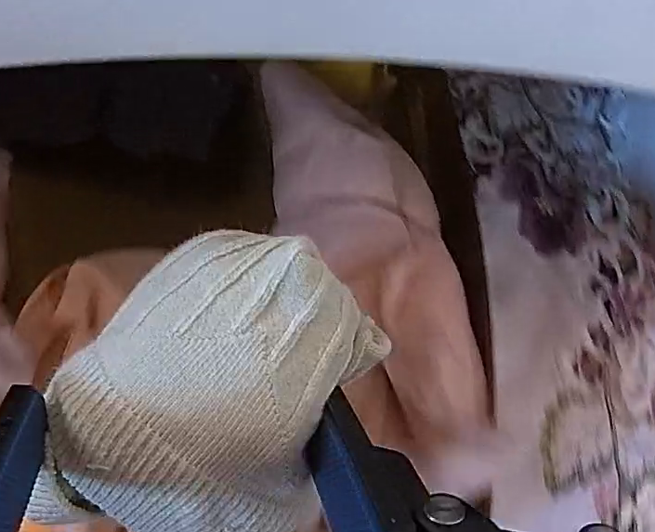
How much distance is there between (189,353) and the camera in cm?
10.6

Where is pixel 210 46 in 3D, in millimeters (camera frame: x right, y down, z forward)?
(-20, -40, 96)

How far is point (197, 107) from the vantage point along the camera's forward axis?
0.250 meters

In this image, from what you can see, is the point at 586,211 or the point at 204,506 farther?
the point at 586,211

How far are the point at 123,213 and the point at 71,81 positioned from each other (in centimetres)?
7.0

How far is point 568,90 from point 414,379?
25.0 cm

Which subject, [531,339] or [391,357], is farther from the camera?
[531,339]

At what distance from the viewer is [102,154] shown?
0.838 feet

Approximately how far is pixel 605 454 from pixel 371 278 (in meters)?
0.150

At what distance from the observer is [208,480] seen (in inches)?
4.00

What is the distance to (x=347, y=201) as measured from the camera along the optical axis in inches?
8.04

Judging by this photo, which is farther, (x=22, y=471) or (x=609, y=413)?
(x=609, y=413)

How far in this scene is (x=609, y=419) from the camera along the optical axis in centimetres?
24.2

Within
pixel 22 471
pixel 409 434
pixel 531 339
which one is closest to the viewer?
pixel 22 471

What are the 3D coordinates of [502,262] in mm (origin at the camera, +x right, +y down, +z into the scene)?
(85, -1, 269)

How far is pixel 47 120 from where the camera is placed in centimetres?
23.3

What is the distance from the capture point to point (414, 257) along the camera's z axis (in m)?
0.201

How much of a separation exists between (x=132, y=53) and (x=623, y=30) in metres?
0.096

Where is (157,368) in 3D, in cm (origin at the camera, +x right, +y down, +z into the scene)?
(-3.2, 2.0, 10.5)

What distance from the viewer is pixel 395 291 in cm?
19.2

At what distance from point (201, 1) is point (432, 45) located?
0.043 m

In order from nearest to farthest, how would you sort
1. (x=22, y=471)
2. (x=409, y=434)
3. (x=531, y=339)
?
(x=22, y=471), (x=409, y=434), (x=531, y=339)
